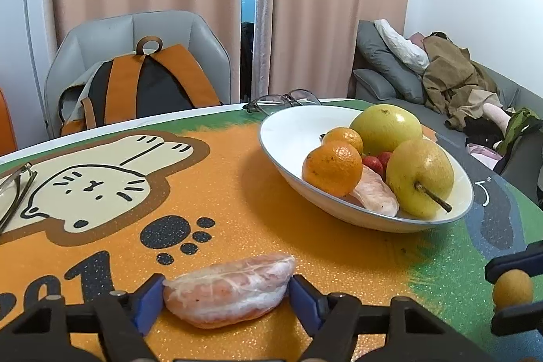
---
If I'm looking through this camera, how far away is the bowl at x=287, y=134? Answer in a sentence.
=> It's 0.271 m away.
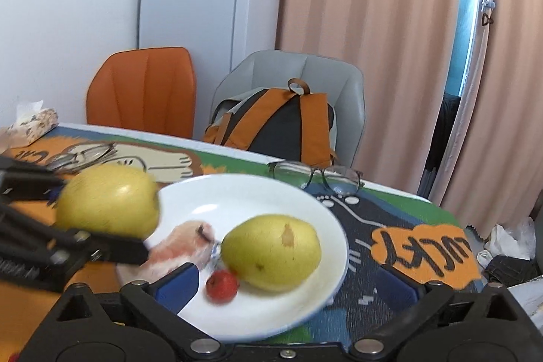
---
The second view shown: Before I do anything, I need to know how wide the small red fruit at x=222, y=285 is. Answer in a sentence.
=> I'd say 0.024 m.
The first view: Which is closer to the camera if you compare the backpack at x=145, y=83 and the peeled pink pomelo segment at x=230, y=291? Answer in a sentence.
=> The closer one is the peeled pink pomelo segment.
